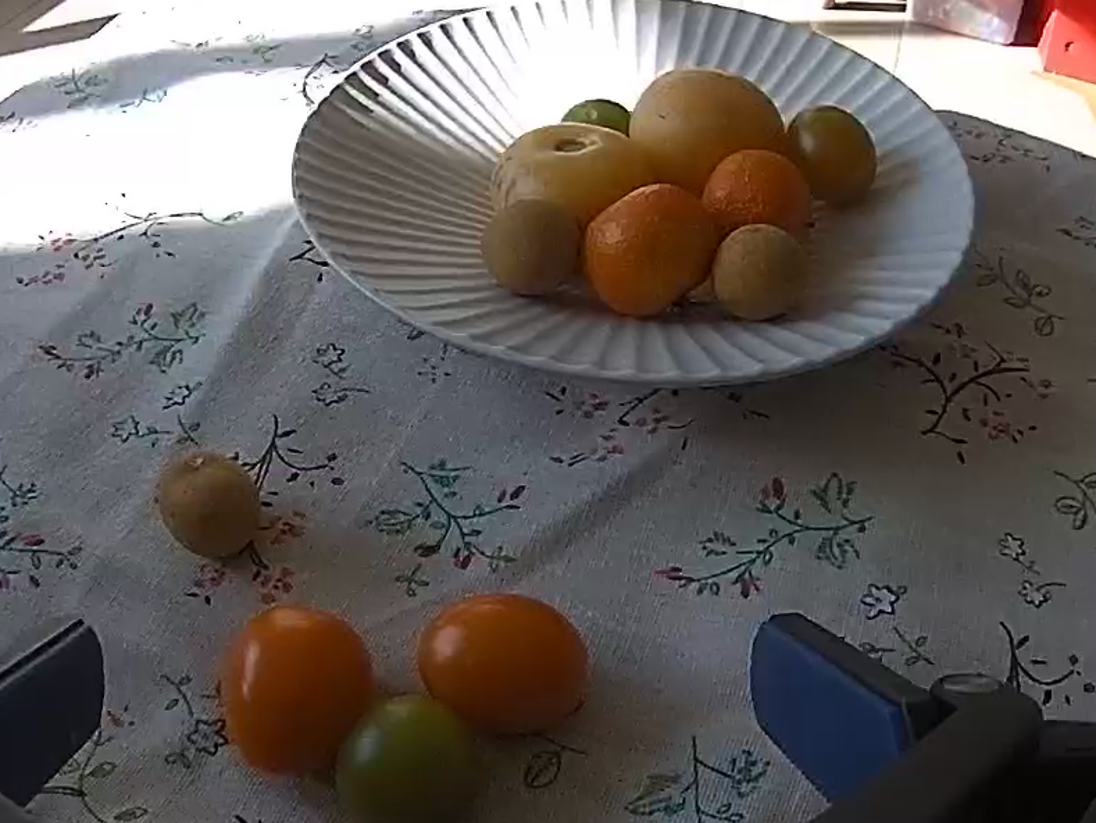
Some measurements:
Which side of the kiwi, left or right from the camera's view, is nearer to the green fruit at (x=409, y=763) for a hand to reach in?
right

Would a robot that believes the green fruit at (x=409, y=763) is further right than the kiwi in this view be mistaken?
no

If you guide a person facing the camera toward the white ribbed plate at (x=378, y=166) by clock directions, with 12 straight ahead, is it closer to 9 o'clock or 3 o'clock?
3 o'clock

